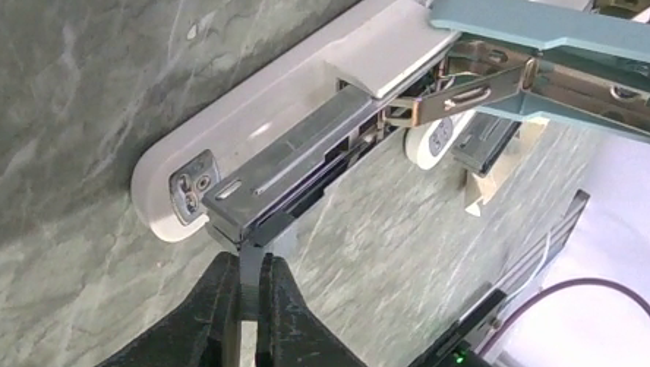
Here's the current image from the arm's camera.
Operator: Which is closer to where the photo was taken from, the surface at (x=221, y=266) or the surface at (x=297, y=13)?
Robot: The surface at (x=221, y=266).
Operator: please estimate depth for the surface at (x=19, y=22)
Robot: About 10.8 cm.
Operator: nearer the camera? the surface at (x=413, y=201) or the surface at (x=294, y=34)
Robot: The surface at (x=294, y=34).
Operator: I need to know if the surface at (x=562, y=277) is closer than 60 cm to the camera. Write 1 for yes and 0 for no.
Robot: 0
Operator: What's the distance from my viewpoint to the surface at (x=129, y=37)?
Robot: About 12.8 cm.
